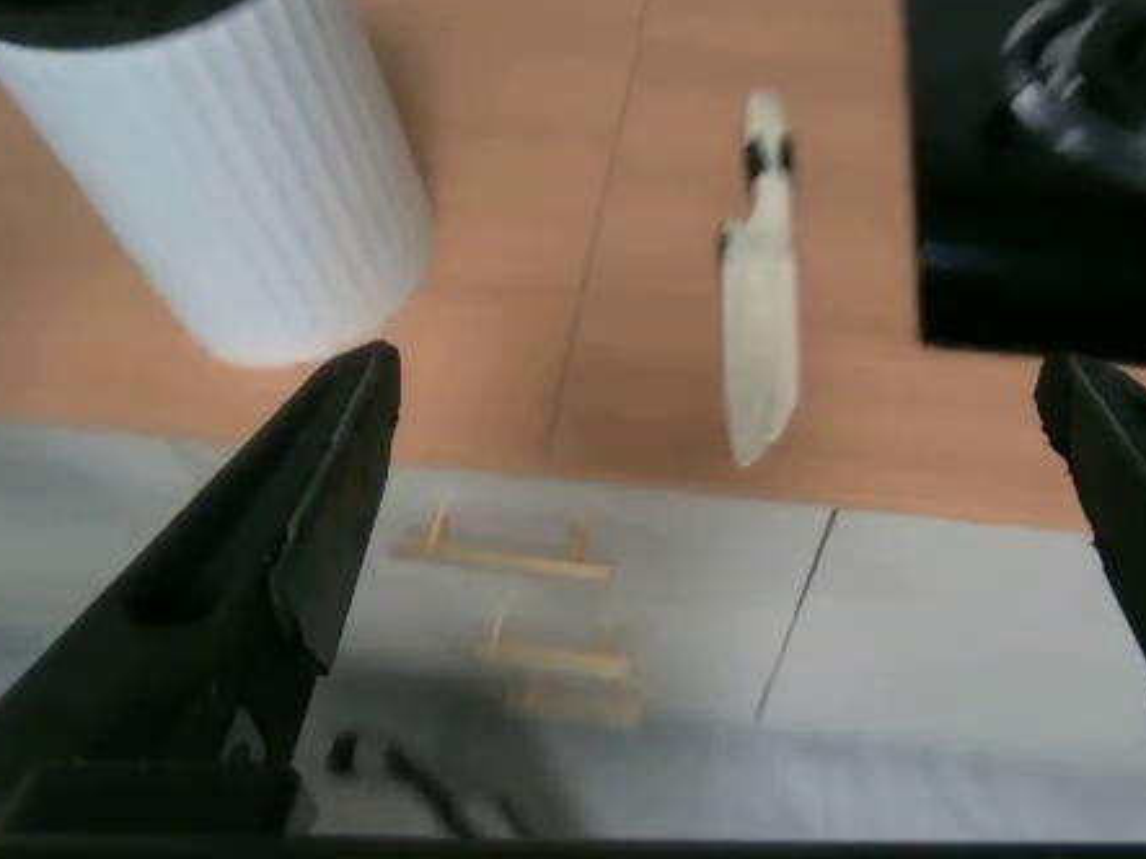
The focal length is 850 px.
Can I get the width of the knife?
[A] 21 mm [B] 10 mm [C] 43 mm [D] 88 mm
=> C
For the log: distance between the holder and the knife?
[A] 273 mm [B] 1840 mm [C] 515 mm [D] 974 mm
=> A
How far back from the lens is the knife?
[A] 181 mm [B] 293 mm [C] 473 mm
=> C
